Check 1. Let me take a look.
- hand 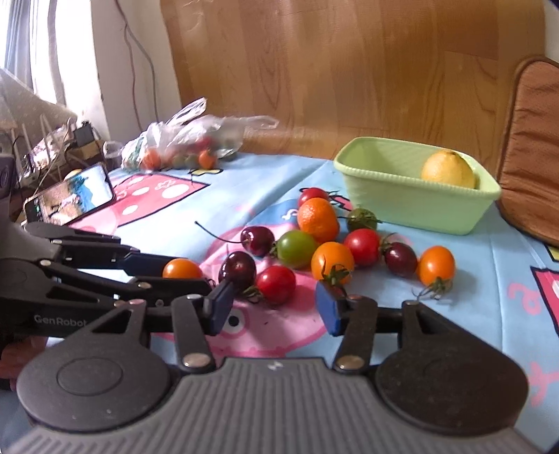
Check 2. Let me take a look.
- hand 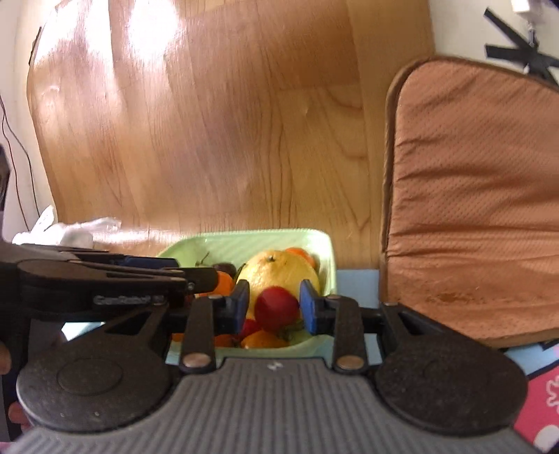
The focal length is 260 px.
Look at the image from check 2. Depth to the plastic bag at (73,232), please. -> About 335 mm.
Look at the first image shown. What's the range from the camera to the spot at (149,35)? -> About 515 mm.
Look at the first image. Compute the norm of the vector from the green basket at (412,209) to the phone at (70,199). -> About 449 mm.
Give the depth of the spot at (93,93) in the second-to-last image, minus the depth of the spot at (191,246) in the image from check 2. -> 247 mm.
